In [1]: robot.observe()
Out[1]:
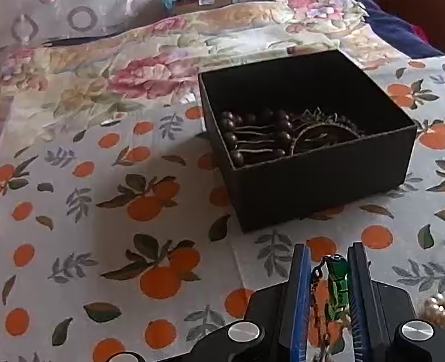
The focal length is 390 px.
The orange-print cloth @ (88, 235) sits 11.0 inches from the camera.
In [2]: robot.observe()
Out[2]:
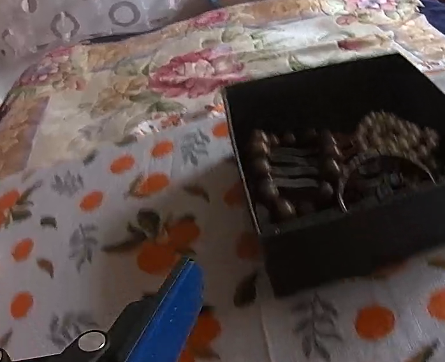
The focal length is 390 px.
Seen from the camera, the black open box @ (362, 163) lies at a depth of 8.7 inches.
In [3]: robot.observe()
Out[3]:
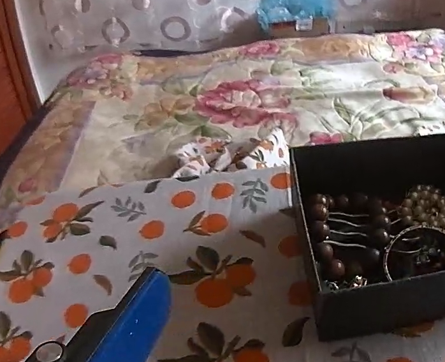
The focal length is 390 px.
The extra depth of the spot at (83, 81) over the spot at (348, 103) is 9.6 inches.
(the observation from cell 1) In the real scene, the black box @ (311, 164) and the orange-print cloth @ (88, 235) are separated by 6.7 inches, point to point.
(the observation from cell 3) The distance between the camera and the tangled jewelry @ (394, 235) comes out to 10.1 inches.
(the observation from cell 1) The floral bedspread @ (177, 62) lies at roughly 44.1 inches from the camera.
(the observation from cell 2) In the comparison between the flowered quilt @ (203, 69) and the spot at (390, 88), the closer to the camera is the spot at (390, 88).
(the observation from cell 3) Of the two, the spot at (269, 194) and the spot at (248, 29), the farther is the spot at (248, 29).
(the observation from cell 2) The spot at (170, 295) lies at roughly 3.9 inches from the camera.
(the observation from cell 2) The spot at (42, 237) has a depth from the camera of 10.7 inches.
